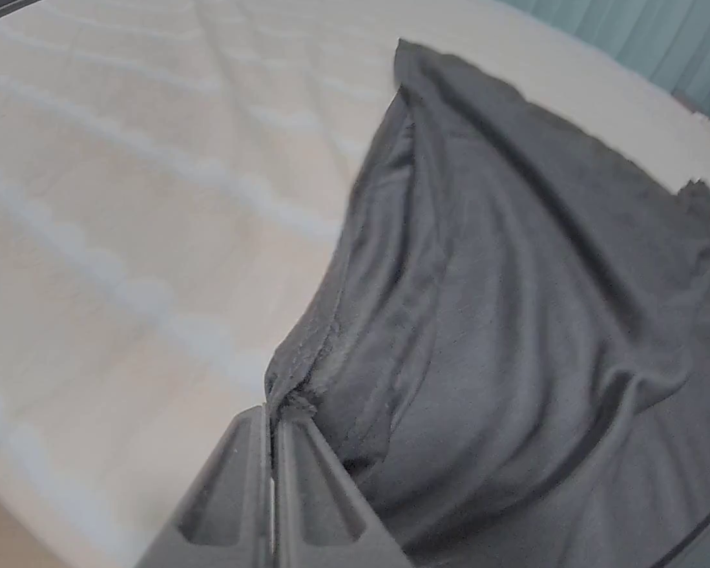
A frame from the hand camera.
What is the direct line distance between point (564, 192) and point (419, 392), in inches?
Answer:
7.1 inches or so.
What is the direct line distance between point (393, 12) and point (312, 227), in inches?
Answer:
18.8 inches or so.
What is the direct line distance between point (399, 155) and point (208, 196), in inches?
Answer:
4.5 inches or so.
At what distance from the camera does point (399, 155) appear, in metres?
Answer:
Looks like 0.194 metres.
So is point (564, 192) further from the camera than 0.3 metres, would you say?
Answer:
no
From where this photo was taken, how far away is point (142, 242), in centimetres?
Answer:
Point (142, 242) sits about 13.1 centimetres away.
